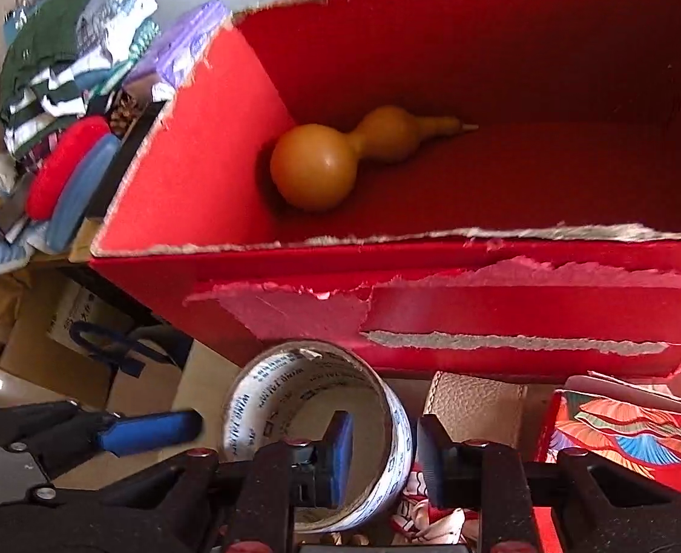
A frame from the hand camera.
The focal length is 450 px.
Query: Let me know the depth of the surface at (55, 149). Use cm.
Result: Maybe 49.0 cm.
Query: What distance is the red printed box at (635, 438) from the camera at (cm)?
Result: Around 14.3 cm.
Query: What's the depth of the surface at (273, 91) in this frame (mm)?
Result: Looks like 310 mm.
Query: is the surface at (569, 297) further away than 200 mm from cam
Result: no
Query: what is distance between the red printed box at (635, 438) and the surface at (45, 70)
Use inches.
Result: Roughly 29.3 in.
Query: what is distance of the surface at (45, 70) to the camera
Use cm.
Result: 49.6 cm or so.
